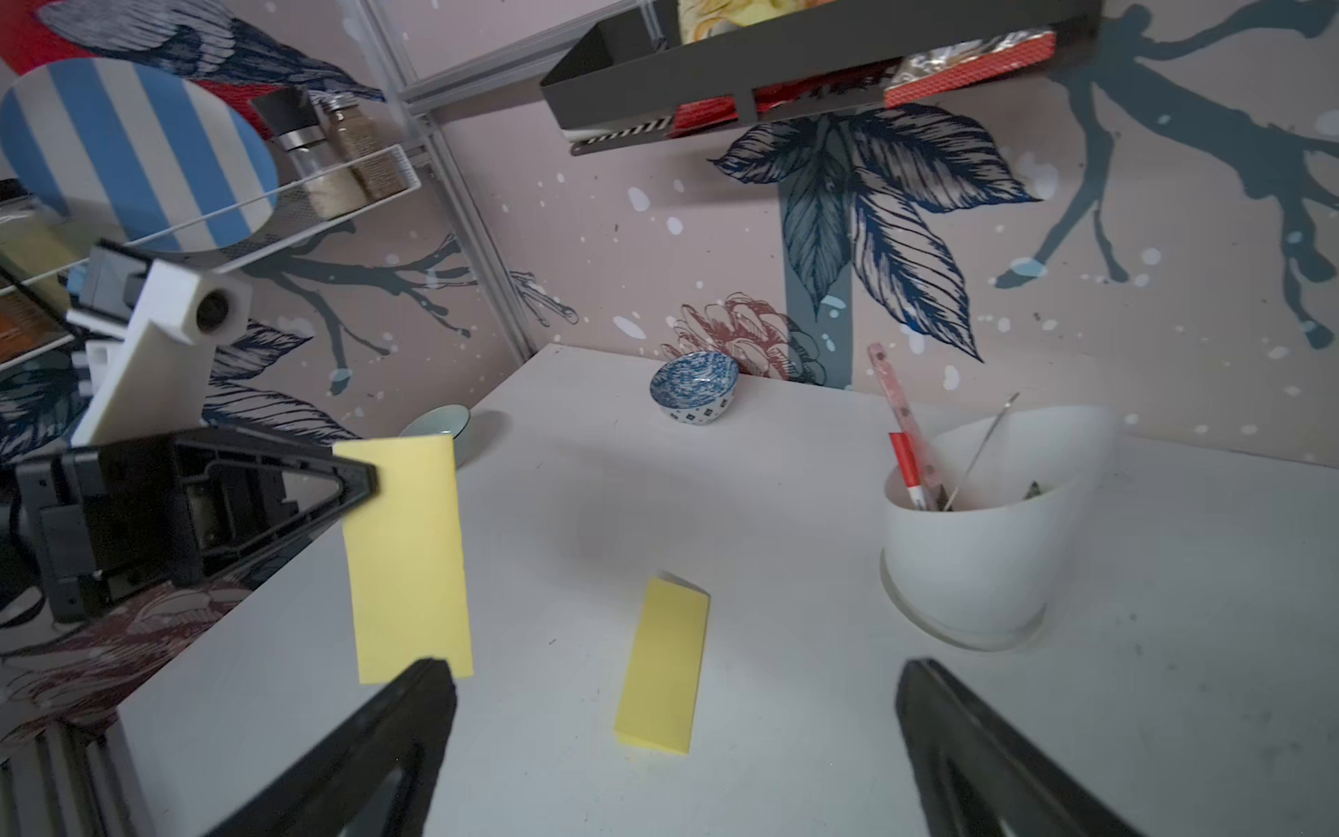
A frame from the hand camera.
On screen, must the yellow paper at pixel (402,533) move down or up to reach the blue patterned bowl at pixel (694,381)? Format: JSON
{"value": "up"}

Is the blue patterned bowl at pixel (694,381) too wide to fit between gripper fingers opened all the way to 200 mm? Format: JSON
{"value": false}

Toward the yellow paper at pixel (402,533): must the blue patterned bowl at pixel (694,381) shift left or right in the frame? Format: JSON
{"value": "left"}

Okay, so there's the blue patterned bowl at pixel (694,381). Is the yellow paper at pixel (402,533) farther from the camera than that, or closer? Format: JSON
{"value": "closer"}

